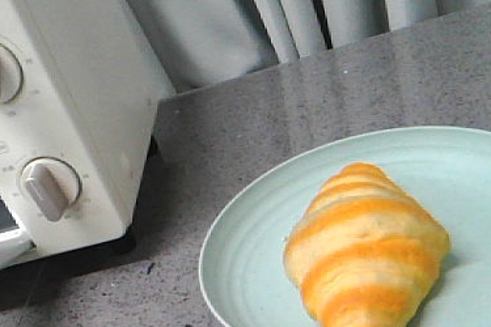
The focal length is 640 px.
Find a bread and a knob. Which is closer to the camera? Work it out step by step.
Bread: at (364, 250), depth ≈ 30.7 cm
Knob: at (50, 182), depth ≈ 39.5 cm
Depths: 30.7 < 39.5
Closer: bread
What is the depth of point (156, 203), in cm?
50.4
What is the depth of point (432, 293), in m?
0.325
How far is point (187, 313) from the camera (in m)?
0.383
